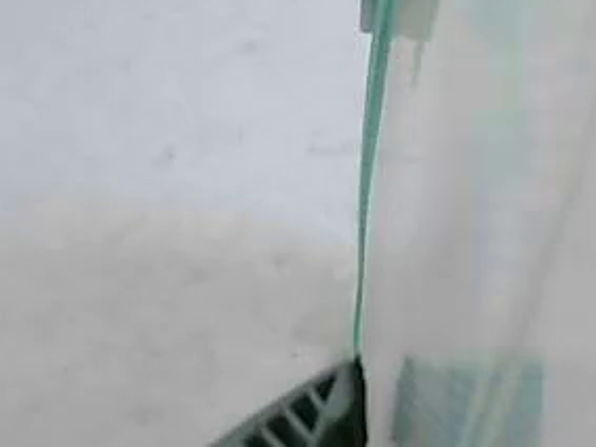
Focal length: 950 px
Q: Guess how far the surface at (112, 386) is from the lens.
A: Approximately 0.265 metres.
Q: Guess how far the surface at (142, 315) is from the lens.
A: Approximately 0.280 metres.
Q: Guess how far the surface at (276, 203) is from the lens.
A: Approximately 0.304 metres.
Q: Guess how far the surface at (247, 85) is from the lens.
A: Approximately 0.341 metres.
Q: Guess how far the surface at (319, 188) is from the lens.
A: Approximately 0.307 metres.
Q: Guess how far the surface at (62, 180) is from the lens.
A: Approximately 0.317 metres.
